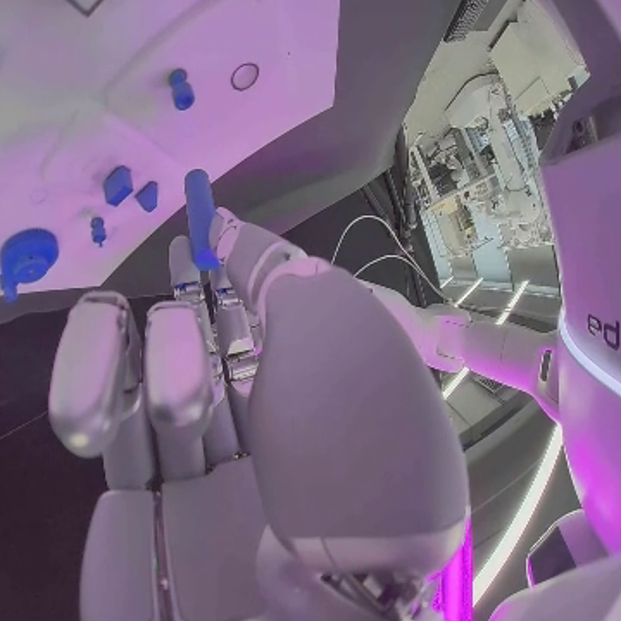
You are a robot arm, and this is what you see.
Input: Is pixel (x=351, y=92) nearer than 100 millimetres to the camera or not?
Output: no
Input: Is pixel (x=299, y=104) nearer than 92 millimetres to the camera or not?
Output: no
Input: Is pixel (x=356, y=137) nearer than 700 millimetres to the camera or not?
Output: yes
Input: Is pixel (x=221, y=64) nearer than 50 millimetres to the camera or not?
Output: no
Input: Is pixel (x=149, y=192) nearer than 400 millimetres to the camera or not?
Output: yes
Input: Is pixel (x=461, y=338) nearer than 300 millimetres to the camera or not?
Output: no
